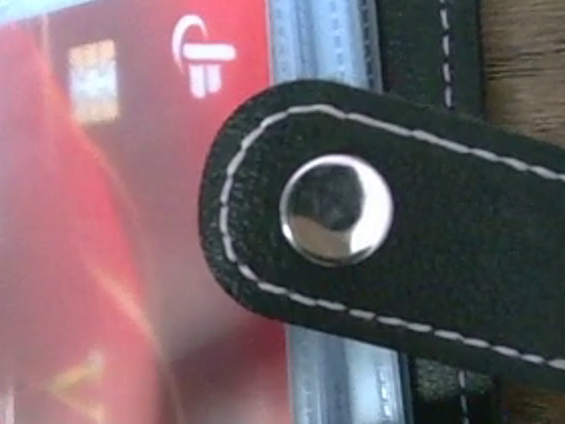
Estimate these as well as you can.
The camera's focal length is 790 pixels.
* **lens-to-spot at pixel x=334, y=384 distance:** 94mm
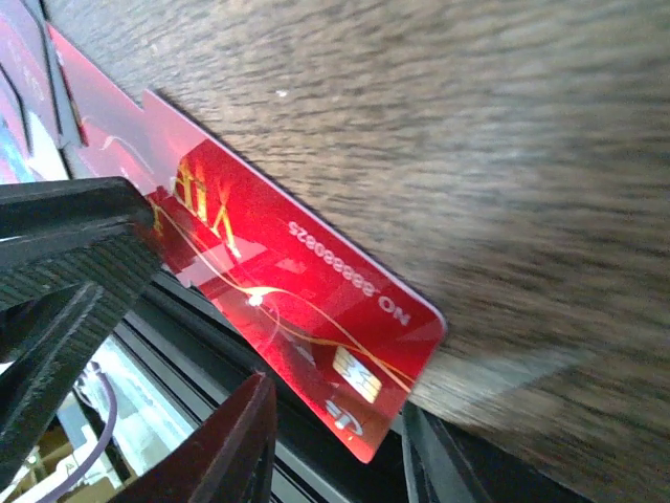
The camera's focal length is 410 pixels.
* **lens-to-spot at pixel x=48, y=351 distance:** 96mm
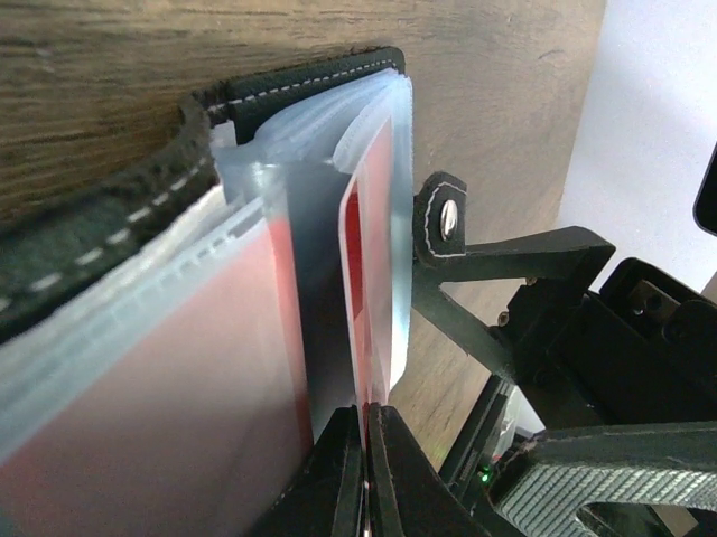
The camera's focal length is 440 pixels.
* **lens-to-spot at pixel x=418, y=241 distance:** 103mm
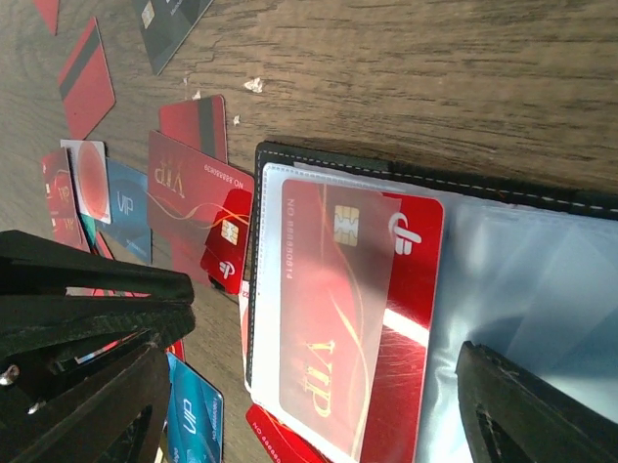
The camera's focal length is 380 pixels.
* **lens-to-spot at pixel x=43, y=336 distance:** 126mm
